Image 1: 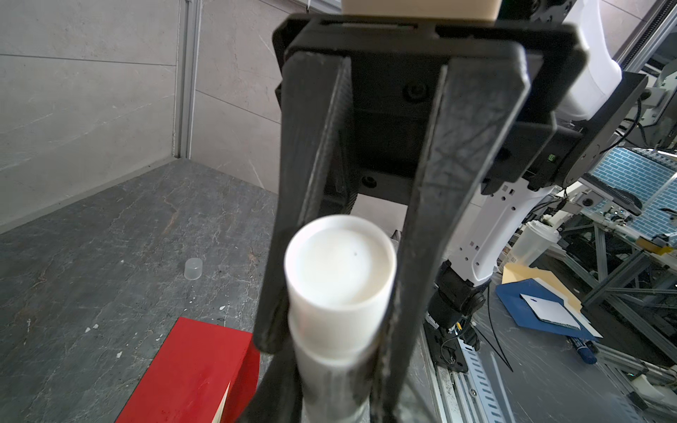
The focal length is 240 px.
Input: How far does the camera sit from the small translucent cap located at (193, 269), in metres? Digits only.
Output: 0.400
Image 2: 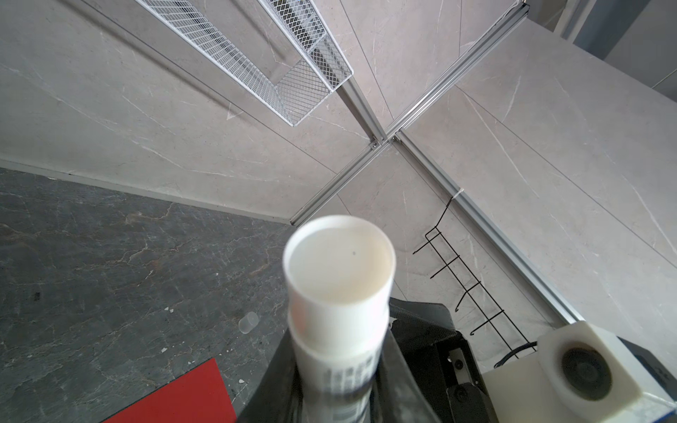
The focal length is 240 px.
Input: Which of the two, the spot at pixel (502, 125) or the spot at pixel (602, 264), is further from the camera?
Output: spot at pixel (502, 125)
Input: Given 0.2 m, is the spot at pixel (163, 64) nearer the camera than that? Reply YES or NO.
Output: NO
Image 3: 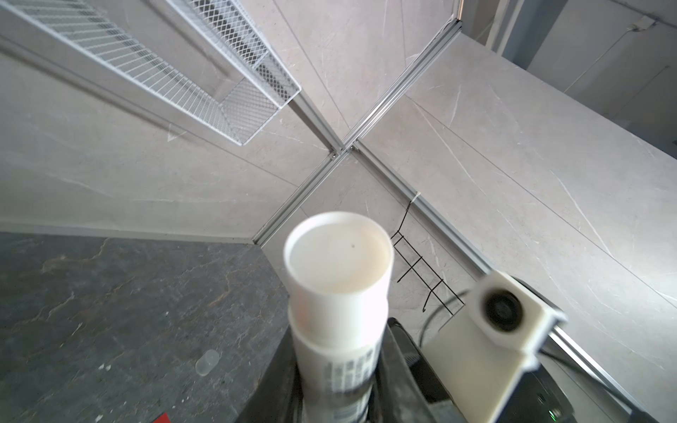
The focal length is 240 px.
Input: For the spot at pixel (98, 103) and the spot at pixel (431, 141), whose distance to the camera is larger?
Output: spot at pixel (431, 141)
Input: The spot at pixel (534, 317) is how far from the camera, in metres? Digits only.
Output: 0.119
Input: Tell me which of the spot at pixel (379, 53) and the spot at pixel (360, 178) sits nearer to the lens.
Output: spot at pixel (379, 53)
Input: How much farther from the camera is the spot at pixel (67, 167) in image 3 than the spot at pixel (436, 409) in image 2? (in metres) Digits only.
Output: 0.193
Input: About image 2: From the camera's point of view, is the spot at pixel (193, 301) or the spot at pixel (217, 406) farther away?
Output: spot at pixel (193, 301)
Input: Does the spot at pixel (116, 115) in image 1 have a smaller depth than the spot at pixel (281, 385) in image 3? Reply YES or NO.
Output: NO
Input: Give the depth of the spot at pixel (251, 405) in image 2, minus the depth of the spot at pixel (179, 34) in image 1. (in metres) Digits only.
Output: -0.533
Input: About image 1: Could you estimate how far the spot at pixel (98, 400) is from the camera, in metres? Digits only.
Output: 0.251
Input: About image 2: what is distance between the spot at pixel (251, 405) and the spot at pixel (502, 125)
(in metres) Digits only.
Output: 0.821
